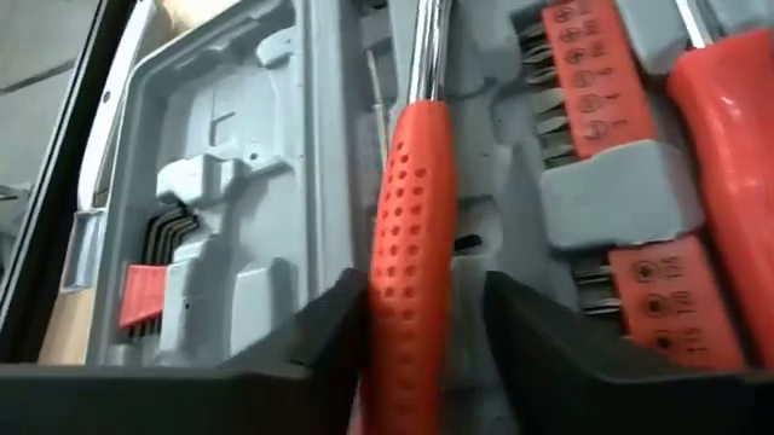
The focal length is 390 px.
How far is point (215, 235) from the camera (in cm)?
16.3
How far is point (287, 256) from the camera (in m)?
0.145
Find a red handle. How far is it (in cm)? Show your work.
Location: (417, 197)
Edge pixels: (372, 264), (449, 270)
Span in pixels = sqrt((449 - 372)^2 + (270 - 264)^2) = 77 px
Real span: about 1.7 cm
Depth = focal length * real span / span in pixels = 390 * 1.7 / 77 = 8.6 cm
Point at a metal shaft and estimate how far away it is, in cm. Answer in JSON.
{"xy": [428, 47], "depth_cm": 10.9}
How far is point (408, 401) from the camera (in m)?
0.078
